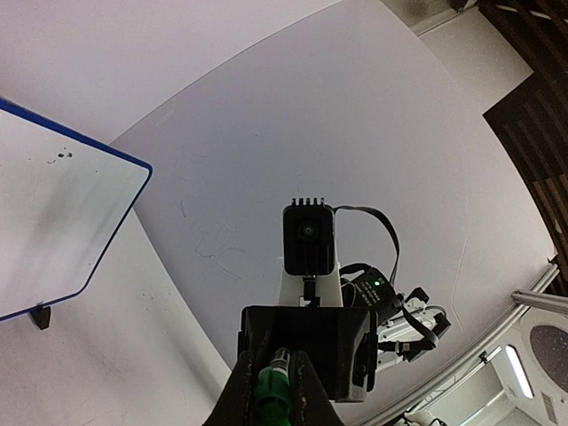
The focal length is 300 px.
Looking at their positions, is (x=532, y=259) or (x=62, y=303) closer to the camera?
(x=62, y=303)

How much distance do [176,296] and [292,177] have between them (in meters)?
0.405

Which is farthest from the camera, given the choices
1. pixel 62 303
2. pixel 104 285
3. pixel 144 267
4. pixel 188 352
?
pixel 144 267

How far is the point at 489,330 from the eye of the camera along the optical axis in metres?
0.647

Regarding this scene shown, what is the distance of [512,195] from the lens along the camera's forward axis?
683 mm

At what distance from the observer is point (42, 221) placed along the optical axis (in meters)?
0.214

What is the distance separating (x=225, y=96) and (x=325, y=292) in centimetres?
70.2

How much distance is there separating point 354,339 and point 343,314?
21mm

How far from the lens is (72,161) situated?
0.691ft

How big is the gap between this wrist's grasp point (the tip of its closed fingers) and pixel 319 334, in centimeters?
10.5

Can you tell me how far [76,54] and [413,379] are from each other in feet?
3.607

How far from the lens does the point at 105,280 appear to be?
45.4 centimetres

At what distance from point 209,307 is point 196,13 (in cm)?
70.5

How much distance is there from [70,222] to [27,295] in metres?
0.100

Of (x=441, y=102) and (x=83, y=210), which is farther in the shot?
(x=441, y=102)

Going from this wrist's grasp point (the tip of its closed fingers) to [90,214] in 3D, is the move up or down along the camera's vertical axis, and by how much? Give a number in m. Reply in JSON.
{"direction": "up", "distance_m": 0.044}

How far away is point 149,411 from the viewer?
341mm

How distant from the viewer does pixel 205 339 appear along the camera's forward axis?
2.163 feet

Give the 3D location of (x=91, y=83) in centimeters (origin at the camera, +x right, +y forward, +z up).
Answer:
(-42.3, 56.4, 28.4)

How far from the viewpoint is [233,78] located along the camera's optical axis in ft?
2.627

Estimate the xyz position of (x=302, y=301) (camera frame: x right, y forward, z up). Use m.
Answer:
(0.020, 0.232, -0.074)

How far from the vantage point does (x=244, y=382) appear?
7.2 cm

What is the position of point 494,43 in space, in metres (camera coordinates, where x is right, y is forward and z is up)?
(1.357, 1.342, 1.023)

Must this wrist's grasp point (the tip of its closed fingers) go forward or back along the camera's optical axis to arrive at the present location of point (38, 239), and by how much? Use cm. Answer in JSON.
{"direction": "forward", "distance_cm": 12.7}

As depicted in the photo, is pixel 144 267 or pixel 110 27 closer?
pixel 110 27

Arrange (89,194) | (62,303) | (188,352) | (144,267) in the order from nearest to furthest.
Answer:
1. (89,194)
2. (62,303)
3. (188,352)
4. (144,267)

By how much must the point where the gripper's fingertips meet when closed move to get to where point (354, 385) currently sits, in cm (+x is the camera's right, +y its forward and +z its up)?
(4.9, 7.0, -6.0)
